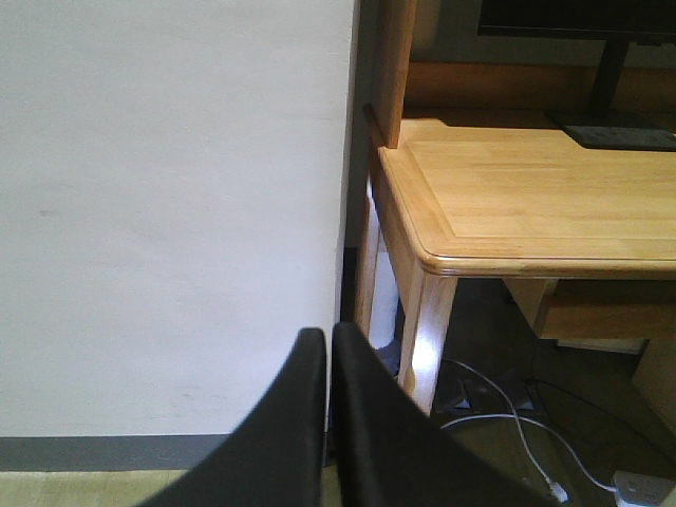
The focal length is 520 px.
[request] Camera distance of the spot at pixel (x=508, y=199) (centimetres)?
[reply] It's about 64.9 centimetres away.
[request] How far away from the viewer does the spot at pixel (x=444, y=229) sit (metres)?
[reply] It's 0.578 metres away.
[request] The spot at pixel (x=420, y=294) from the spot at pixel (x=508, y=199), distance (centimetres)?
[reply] The distance is about 17.8 centimetres.
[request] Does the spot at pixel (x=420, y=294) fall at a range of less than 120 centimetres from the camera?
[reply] Yes.
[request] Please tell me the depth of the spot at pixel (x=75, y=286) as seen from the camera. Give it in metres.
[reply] About 0.868 metres from the camera.
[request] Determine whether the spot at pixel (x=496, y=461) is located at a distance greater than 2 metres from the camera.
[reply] No.
